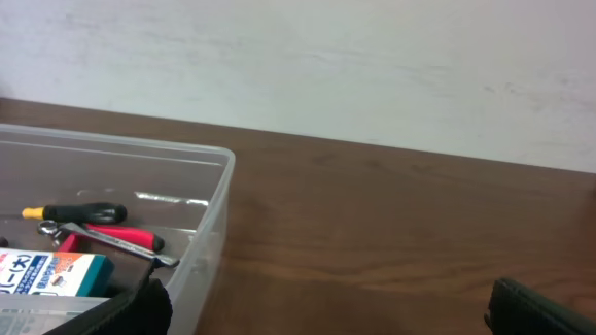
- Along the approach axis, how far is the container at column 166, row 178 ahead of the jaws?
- 23 cm
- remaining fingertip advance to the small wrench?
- 19 cm
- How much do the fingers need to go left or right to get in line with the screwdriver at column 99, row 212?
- left by 22 cm
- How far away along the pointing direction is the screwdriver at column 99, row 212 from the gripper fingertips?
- 21 cm
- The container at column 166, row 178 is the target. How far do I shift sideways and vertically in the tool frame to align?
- left by 16 cm, down by 6 cm
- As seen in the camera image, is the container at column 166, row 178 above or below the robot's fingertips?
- above
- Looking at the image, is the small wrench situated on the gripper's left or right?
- left
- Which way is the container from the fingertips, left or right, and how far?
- left by 16 cm
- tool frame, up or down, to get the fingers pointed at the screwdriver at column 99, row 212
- down
